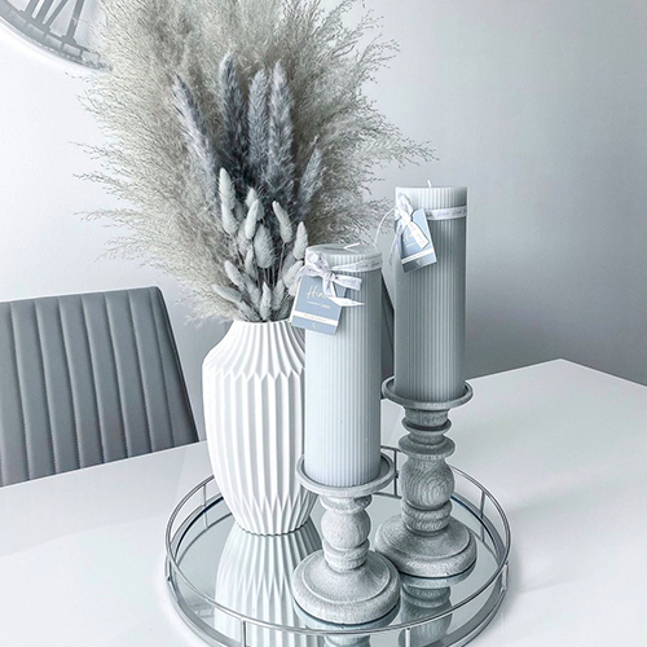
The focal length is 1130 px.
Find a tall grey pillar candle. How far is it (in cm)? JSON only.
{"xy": [346, 379], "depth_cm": 101.3}
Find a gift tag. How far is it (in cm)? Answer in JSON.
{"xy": [417, 243], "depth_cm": 108.0}
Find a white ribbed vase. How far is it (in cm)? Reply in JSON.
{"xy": [256, 425], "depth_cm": 116.4}
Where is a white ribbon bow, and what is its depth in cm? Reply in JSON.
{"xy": [331, 277], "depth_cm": 99.8}
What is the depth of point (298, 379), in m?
1.164
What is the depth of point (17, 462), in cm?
154.1
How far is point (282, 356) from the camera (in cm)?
116.8
